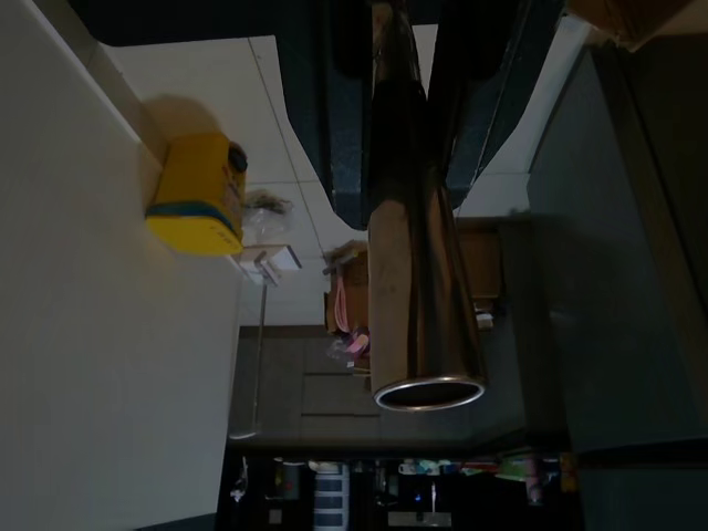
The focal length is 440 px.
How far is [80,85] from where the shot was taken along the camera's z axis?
0.813 m

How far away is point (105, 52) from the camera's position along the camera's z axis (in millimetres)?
864

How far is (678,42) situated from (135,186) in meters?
1.119

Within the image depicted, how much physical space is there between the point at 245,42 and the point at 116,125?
32.2 cm

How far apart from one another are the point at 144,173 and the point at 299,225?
0.529m

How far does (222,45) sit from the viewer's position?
845mm

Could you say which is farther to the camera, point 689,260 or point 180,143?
point 180,143

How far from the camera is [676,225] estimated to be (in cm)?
65.7

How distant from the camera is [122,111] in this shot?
912 millimetres

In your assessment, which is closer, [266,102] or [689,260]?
[689,260]

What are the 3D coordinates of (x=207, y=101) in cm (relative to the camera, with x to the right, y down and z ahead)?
(-31.8, -38.1, 96.6)

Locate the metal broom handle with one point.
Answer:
[414,288]

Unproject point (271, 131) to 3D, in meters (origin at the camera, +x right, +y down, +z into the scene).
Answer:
(-0.190, -0.340, 1.046)

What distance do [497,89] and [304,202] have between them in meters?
1.271

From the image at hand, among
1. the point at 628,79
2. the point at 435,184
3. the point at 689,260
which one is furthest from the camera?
the point at 628,79

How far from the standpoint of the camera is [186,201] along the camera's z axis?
3.186 feet

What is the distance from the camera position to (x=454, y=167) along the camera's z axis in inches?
3.21

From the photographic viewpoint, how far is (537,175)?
3.595 feet
